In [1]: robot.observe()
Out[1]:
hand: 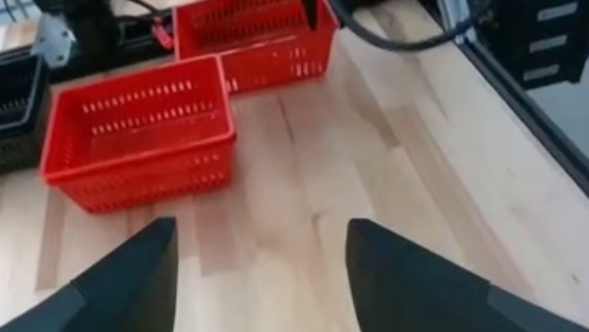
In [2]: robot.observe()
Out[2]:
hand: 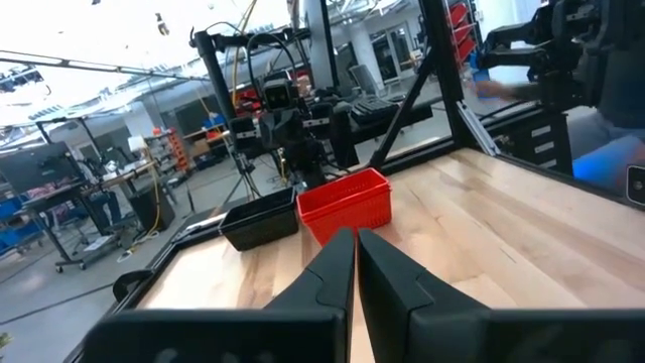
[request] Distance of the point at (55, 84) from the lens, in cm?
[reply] approximately 435 centimetres
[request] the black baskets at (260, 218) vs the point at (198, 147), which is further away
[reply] the point at (198, 147)
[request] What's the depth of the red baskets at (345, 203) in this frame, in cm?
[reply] approximately 53 centimetres
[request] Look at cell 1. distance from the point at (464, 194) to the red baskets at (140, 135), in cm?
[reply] approximately 28 centimetres
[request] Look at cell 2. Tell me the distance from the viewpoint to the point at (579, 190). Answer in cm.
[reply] approximately 42 centimetres
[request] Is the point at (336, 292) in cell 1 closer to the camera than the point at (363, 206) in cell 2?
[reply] yes
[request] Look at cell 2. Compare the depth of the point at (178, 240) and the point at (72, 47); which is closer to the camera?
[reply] the point at (178, 240)
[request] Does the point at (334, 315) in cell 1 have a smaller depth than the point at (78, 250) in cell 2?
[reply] yes
